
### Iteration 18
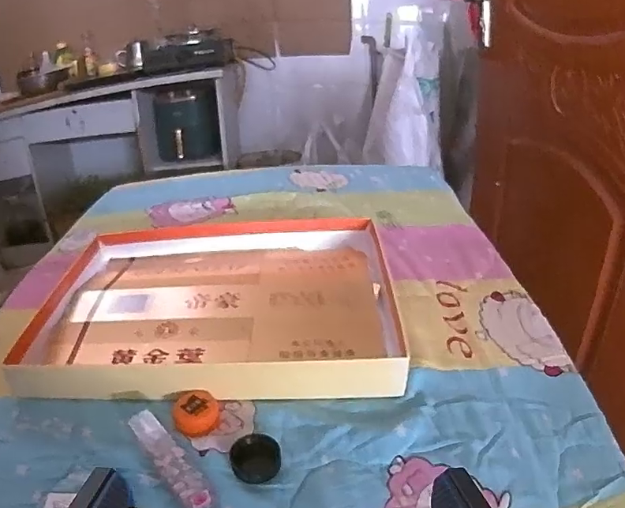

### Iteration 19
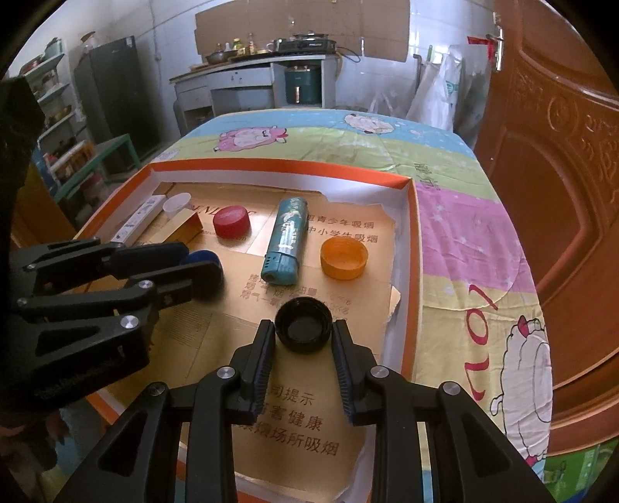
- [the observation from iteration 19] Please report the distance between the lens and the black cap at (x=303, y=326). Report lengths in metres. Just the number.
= 0.127
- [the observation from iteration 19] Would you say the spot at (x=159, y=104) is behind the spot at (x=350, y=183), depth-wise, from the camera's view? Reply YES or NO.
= YES
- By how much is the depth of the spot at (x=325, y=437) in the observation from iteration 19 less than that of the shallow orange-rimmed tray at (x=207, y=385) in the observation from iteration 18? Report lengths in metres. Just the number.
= 0.215
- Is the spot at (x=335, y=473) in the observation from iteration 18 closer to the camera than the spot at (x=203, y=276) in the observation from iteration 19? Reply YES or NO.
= NO
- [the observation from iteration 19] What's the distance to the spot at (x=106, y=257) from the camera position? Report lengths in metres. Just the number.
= 0.105
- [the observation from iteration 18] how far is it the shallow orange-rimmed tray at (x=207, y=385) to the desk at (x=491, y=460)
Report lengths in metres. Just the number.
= 0.191
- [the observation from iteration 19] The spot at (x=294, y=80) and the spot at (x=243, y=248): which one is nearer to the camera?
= spot at (x=243, y=248)
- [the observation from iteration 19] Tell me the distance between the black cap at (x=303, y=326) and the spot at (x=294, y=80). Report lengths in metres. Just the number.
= 1.666
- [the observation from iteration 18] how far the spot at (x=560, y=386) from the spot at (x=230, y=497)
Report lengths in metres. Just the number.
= 0.249
